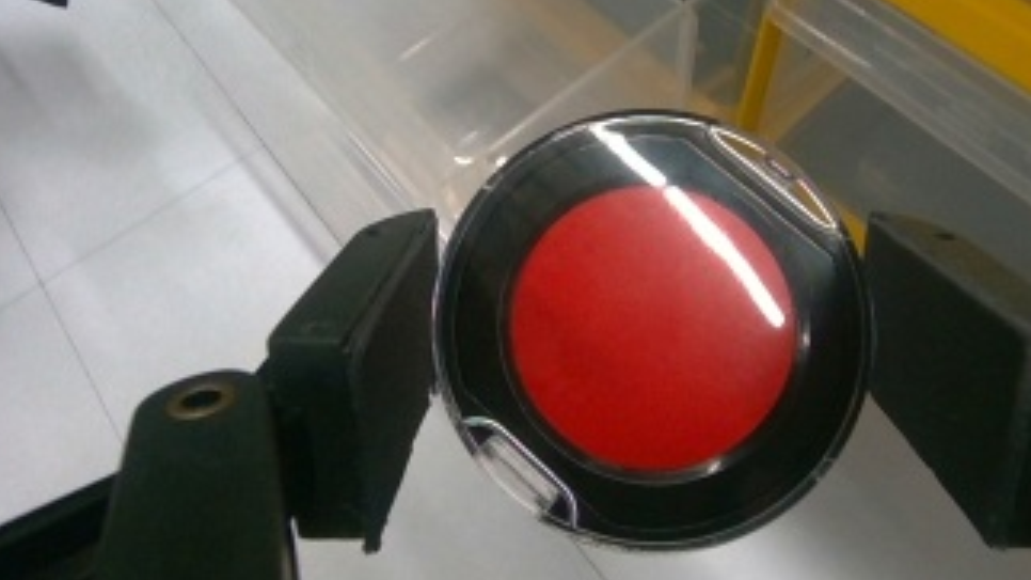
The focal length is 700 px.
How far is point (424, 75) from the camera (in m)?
0.29
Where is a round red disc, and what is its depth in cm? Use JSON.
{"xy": [654, 325], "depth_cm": 8.2}
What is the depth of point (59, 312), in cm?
24.8
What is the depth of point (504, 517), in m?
0.21
